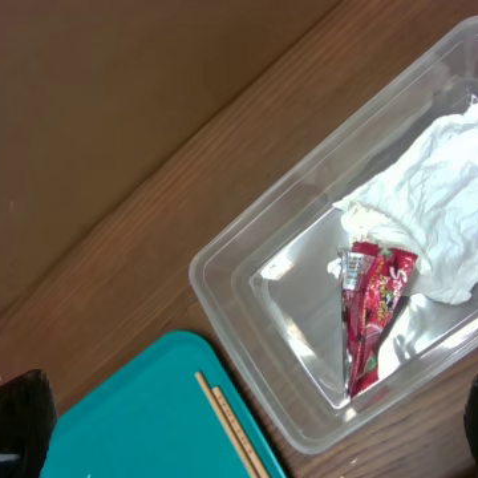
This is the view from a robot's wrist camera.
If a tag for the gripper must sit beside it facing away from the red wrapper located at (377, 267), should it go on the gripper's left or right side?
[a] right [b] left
[b] left
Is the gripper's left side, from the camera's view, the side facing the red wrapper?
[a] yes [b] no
[b] no
